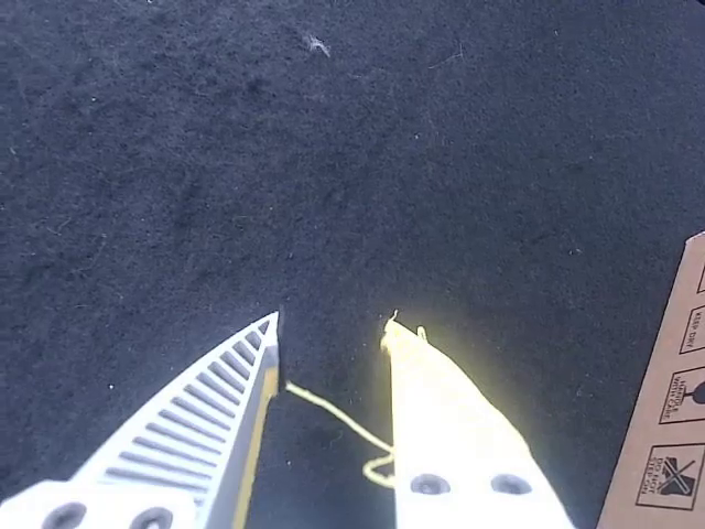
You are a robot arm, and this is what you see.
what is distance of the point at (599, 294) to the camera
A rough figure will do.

0.22 m

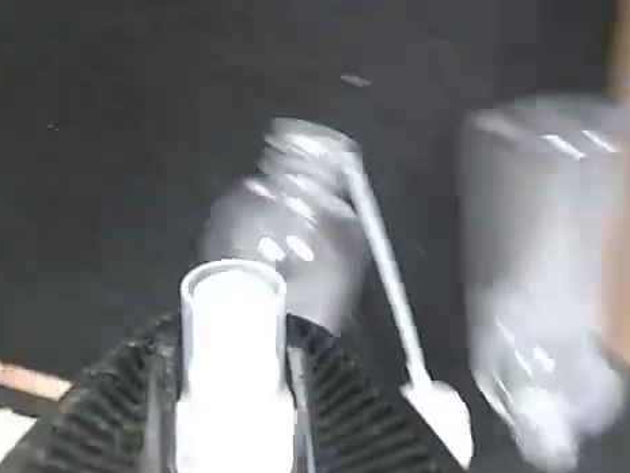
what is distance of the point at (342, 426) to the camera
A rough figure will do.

0.10 m

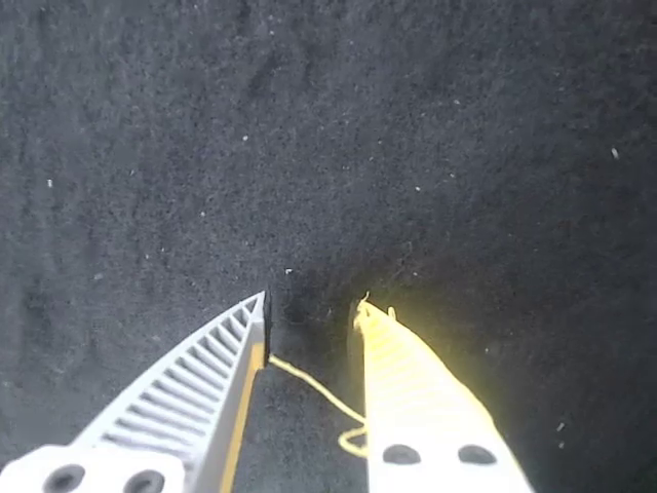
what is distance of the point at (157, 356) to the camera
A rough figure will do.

0.14 m

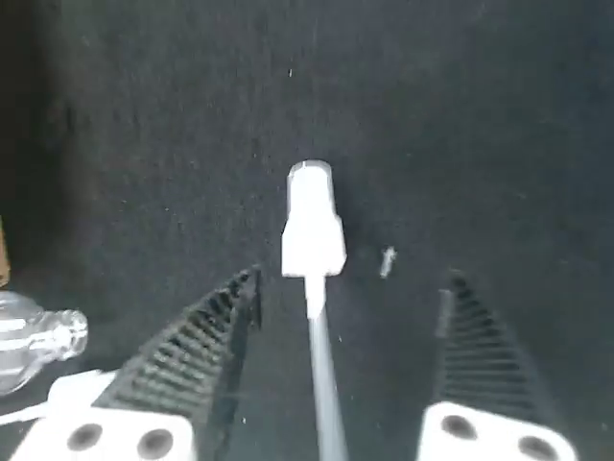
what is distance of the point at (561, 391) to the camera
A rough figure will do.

0.21 m

